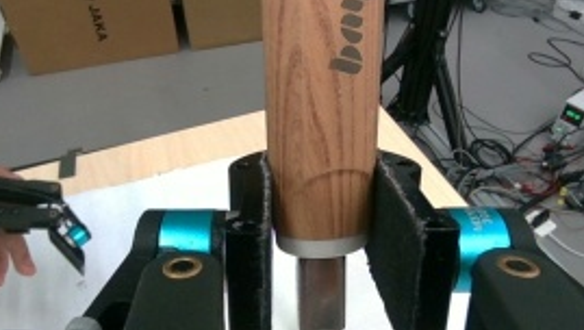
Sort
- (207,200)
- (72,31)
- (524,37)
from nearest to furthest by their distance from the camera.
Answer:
(207,200), (72,31), (524,37)

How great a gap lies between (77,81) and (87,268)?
1593mm

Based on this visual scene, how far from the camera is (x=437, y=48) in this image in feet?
4.701

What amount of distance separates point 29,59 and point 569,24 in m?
2.303

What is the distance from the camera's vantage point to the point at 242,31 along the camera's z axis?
6.623 ft

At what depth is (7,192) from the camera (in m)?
0.334

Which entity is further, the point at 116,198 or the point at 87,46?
the point at 87,46

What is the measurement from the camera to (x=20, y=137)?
1615 mm

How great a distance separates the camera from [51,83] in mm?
1854

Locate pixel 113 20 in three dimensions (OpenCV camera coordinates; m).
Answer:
(-0.702, -0.569, 1.832)

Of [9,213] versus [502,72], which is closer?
[9,213]

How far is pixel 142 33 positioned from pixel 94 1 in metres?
0.218

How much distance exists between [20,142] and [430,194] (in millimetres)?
1513

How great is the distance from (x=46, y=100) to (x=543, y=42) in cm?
204.5

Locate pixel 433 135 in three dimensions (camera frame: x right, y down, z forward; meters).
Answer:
(0.479, -0.100, 1.635)

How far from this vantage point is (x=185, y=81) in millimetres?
1860

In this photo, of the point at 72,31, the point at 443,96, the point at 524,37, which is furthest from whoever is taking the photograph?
the point at 524,37

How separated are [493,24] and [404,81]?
0.897 metres

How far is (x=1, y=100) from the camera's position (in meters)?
1.767

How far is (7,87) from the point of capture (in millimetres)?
1830

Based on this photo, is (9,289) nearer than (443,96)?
Yes

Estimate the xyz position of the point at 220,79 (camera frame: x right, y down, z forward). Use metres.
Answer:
(-0.286, -0.340, 1.868)

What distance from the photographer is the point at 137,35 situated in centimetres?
190.4
